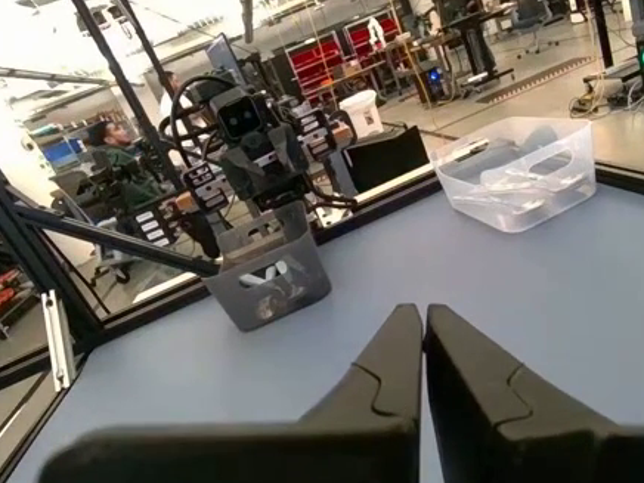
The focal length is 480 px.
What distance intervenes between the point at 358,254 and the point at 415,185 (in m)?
0.203

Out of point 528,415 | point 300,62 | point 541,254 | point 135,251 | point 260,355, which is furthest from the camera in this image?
point 300,62

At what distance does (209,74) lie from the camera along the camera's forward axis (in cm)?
61.4

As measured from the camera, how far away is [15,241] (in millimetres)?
713

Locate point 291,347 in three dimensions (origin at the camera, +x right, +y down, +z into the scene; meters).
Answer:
(-0.030, 0.111, 0.509)

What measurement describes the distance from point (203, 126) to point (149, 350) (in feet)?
0.998

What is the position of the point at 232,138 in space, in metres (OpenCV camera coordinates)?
(-0.100, -0.118, 0.572)

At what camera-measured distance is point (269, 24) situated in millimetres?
4437

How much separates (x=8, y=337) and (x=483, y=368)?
4466 millimetres

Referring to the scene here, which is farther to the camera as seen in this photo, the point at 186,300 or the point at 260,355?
the point at 186,300

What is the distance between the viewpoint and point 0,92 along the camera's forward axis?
12.981ft

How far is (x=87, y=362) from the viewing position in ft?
2.410

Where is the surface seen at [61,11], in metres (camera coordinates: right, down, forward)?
(-2.046, -1.824, 4.094)

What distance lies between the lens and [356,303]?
1.754 feet

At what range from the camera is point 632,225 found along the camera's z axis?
1.417 feet

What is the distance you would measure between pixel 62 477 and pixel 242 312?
0.544 meters

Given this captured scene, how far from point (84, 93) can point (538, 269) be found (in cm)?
444.1

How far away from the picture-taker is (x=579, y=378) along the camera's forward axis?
11.82 inches

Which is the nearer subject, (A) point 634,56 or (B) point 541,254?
(B) point 541,254

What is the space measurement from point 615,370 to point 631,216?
0.727ft

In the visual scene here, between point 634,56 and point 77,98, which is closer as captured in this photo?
point 634,56

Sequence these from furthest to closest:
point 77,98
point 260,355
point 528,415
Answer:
point 77,98, point 260,355, point 528,415

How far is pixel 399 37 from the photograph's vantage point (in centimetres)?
462.7
